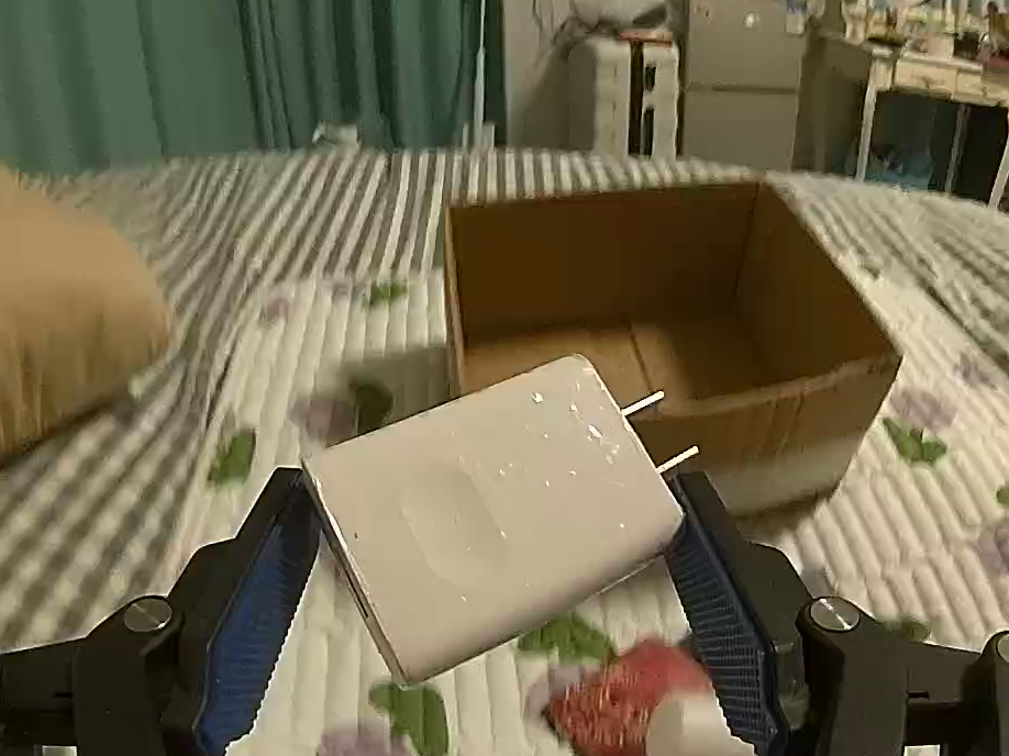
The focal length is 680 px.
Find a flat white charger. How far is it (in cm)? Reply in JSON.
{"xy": [502, 525], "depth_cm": 9.4}
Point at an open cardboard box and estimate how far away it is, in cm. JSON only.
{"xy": [790, 306], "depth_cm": 40.0}
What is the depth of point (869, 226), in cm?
60.1
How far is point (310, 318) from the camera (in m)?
0.488
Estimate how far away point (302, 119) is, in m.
2.359
